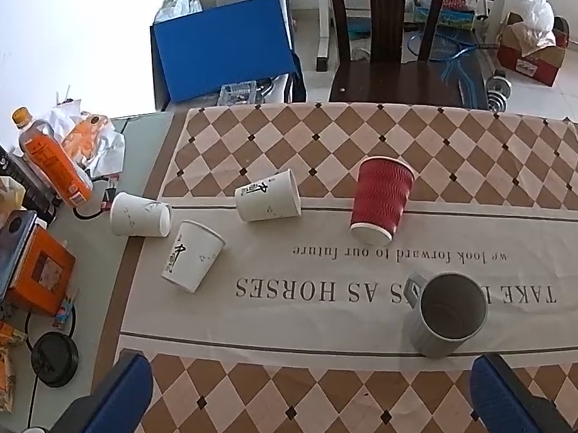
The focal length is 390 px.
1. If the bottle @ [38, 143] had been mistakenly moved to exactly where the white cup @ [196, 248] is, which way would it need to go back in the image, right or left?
left
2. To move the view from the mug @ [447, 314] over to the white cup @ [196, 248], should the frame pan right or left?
left
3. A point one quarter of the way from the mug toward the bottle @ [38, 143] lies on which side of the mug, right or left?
left
